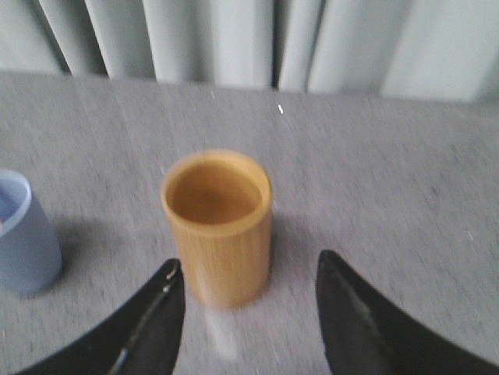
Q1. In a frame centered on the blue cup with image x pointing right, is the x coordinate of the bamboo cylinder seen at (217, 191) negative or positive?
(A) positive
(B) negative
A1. A

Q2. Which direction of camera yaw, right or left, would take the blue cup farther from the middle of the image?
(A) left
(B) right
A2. B

